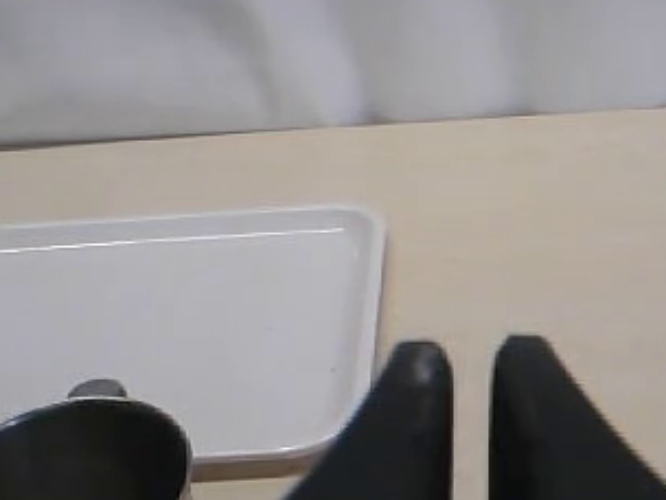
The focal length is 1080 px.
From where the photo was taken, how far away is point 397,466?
0.288ft

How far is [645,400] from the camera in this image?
18.01 inches

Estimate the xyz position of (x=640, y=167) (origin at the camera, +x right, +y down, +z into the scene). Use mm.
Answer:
(187, -50, 642)

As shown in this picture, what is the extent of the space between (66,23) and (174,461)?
444 mm

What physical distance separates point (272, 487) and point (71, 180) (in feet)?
1.093

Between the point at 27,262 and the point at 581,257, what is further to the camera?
the point at 27,262

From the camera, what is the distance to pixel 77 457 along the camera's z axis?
1.218 ft

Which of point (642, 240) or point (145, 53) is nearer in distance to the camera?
point (642, 240)

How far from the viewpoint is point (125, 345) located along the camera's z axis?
1.778 feet

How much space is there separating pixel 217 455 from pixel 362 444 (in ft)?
1.224

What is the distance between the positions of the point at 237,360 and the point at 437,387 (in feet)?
1.377

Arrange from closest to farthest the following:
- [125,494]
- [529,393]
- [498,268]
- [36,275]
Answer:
[529,393], [125,494], [498,268], [36,275]

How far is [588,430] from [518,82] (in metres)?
0.639

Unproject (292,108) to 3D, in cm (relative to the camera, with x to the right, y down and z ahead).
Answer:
(-2.8, -9.7, 73.7)

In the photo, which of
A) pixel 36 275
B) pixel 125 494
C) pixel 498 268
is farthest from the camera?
pixel 36 275

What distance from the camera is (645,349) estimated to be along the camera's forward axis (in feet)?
1.603

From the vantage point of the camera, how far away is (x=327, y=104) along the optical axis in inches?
28.88

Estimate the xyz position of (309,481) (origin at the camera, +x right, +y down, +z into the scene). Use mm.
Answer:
(-2, 18, 86)

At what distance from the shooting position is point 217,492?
1.472ft

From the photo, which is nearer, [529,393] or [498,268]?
[529,393]

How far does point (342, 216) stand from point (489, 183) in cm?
9.9

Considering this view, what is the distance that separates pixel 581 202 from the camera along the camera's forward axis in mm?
613

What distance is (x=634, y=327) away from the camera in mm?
502
